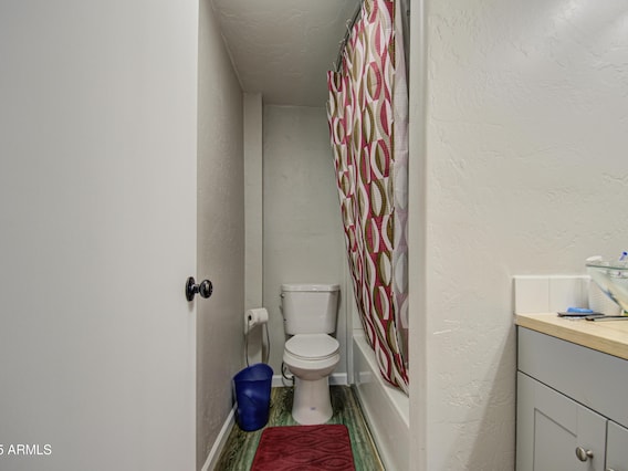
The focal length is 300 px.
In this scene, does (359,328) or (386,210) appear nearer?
(386,210)

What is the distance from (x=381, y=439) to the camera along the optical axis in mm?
1450

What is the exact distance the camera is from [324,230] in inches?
102

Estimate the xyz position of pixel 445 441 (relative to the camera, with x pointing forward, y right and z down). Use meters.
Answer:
(0.81, 0.36, 0.56)

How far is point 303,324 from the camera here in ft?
7.67

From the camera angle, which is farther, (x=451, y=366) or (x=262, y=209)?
(x=262, y=209)

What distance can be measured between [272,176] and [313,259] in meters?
0.78

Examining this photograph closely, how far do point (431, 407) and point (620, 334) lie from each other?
47cm

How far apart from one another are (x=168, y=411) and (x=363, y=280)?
1109 mm

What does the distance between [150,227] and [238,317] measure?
1.67 meters

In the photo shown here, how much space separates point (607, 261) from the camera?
835 millimetres

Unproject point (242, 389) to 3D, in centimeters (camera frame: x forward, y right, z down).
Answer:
(184, -43, 93)

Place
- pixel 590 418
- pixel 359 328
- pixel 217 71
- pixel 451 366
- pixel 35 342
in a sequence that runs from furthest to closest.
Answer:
pixel 359 328 → pixel 217 71 → pixel 451 366 → pixel 590 418 → pixel 35 342

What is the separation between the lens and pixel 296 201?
2.57 metres

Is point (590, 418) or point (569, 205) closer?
point (590, 418)

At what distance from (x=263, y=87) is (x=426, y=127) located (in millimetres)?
1842

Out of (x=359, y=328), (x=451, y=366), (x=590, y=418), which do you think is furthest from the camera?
(x=359, y=328)

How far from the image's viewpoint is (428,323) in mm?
807

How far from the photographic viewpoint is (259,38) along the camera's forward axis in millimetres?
1742

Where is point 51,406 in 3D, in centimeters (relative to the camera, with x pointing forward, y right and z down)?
(37, -31, 20)

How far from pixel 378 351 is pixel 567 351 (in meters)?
0.90

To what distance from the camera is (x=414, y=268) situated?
34.0 inches

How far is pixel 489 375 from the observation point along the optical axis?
32.4 inches
